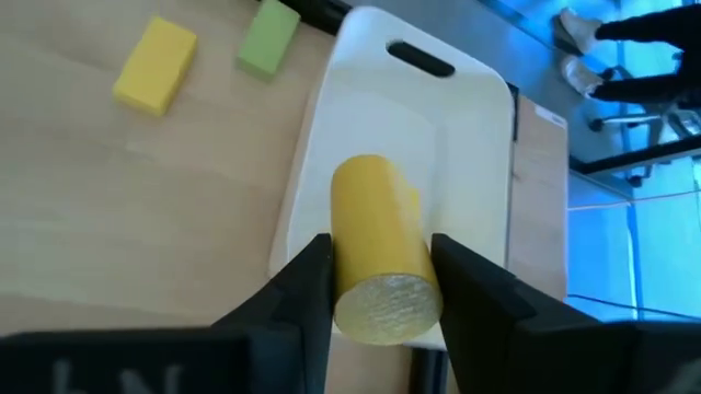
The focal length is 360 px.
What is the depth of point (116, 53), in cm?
24.0
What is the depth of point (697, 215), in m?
1.904
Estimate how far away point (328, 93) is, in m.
0.296
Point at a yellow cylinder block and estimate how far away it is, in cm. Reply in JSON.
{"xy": [378, 252], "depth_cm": 9.2}
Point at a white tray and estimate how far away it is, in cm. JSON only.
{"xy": [471, 122], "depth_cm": 29.6}
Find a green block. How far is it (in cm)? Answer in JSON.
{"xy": [268, 36], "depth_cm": 27.5}
